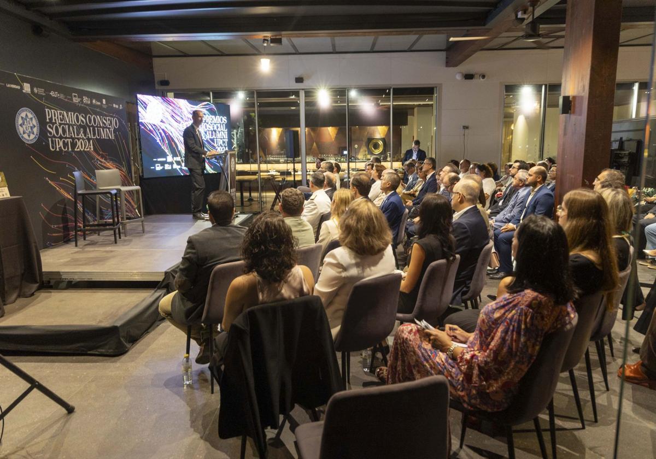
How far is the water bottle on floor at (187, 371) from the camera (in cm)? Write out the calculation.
Endpoints: (186, 353), (188, 385)
Actual size ≈ 21.5 cm
Size in the image = √((188 − 186)² + (385 − 353)²) = 32 px
Focal length ≈ 450 px
Distance from the camera = focal length × actual size ÷ size in the image = 450 × 21.5 ÷ 32 = 302.3 cm
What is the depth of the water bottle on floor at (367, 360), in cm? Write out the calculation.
Endpoints: (367, 348), (367, 372)
Actual size ≈ 16.7 cm
Size in the image = 372 − 348 = 24 px
Distance from the camera = focal length × actual size ÷ size in the image = 450 × 16.7 ÷ 24 = 313.1 cm
